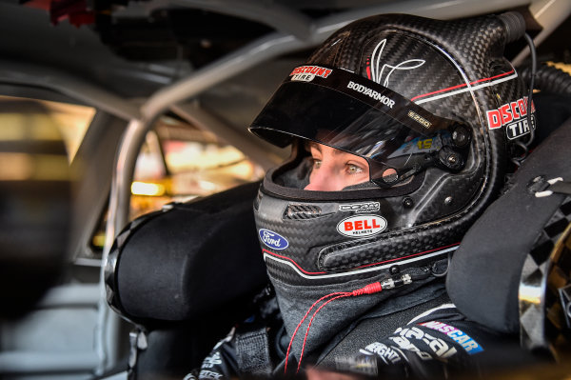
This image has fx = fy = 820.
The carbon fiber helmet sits 31.9 in from the camera.
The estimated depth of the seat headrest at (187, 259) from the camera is 36.6 in.
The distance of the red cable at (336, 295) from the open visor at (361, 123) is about 6.9 in.
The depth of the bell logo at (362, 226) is 31.7 in.
